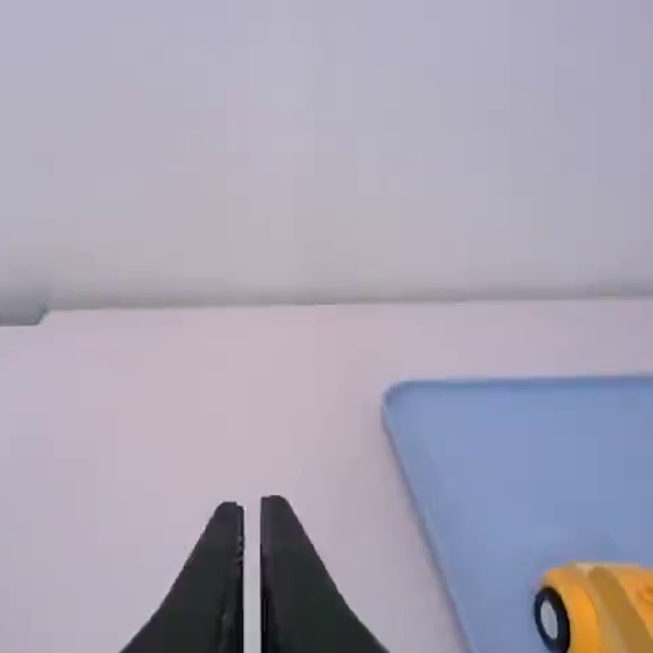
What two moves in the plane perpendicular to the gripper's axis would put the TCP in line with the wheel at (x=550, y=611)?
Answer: right 14.9 centimeters, down 16.9 centimeters
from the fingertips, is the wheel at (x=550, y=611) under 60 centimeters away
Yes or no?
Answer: yes
